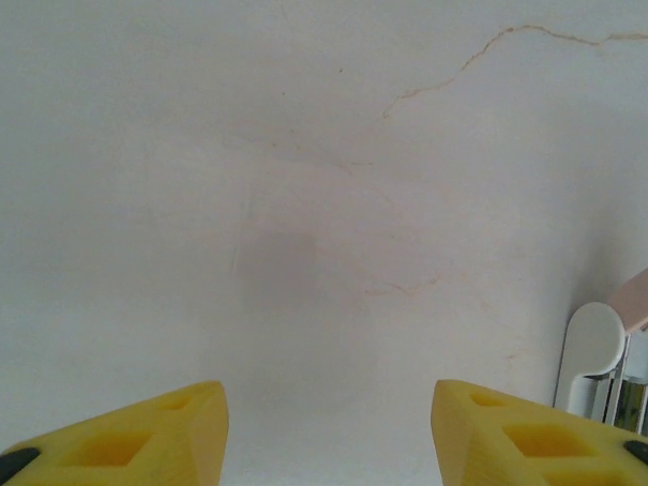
[request] How far from point [274, 92] is point [40, 85]? Give it in metres.
[reply] 0.08 meters
[request] For this image, determine the depth of point [274, 92]. Give it in metres.
[reply] 0.16 meters
[request] Where along the depth axis is point [223, 327], counting from the camera? Give it in metres.
[reply] 0.15 meters
